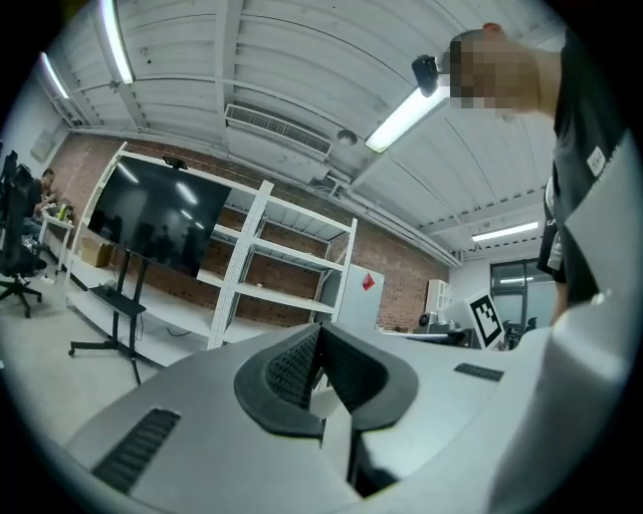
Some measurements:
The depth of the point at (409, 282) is 2.66 m.
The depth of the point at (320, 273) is 1.99 m.
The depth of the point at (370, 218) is 2.33 m.
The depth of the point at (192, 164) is 1.58 m.
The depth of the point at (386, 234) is 2.59 m.
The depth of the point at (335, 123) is 1.36 m.
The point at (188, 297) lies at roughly 1.41 m from the camera.
